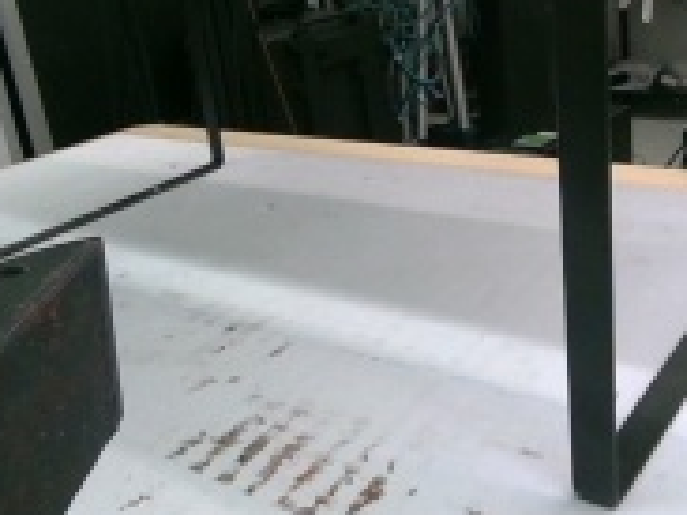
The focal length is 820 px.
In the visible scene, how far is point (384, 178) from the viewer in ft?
1.62

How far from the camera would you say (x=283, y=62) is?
6.896 feet

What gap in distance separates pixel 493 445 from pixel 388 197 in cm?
24.1

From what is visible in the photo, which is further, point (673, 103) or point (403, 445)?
point (673, 103)

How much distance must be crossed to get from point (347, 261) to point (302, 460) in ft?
0.50

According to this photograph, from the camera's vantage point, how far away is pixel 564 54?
167 mm

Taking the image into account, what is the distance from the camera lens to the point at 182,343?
33.3 cm

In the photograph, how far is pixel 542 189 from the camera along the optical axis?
44.1cm

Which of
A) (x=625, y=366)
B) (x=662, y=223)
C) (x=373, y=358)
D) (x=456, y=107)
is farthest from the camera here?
(x=456, y=107)

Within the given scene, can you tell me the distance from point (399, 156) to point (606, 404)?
0.36m

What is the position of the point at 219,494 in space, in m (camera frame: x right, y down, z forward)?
(-0.035, 0.068, 0.241)

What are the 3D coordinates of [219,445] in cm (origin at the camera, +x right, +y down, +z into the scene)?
(-3.8, 5.9, 26.3)

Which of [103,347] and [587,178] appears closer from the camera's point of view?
[103,347]

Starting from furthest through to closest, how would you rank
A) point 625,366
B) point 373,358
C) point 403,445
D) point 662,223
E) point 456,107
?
point 456,107 > point 662,223 > point 373,358 > point 625,366 > point 403,445

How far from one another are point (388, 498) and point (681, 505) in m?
0.08

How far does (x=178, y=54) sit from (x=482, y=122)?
102.0 cm

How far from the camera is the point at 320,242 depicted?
16.29 inches

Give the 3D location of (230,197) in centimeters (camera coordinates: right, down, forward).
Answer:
(-6.8, -3.7, 50.5)

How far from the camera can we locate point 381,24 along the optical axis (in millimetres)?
2300

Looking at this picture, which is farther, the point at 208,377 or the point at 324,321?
the point at 324,321

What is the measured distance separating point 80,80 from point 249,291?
1.88 meters

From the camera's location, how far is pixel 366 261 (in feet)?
1.26

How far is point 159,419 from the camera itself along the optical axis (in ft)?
0.93
